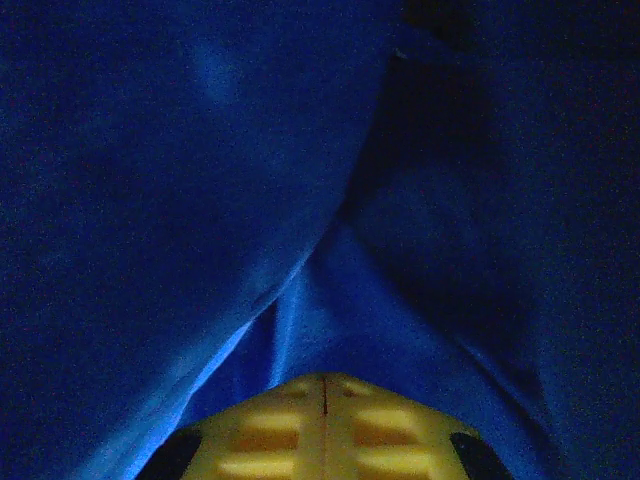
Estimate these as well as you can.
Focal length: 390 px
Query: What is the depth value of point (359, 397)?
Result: ~0.077 m
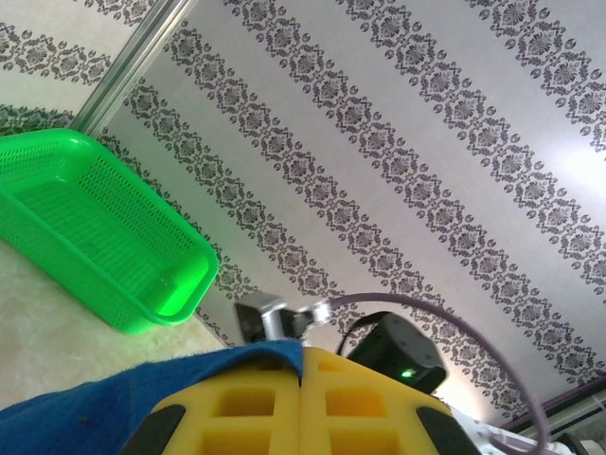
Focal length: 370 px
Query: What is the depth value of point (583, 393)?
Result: ~0.671 m
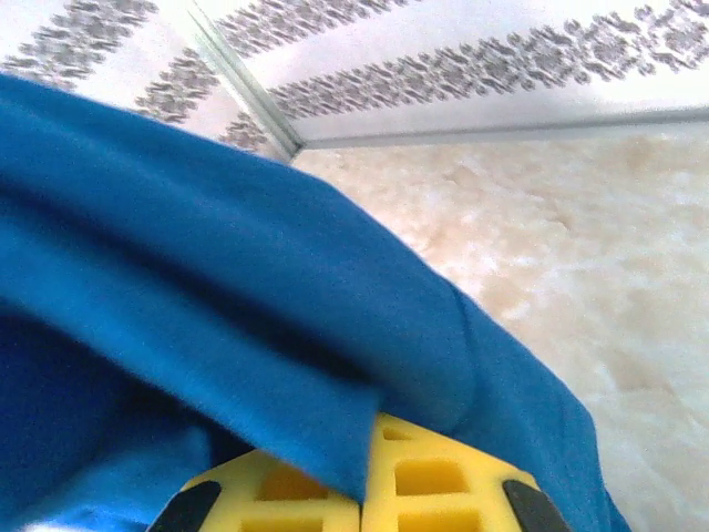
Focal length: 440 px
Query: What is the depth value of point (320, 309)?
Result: ~0.076 m
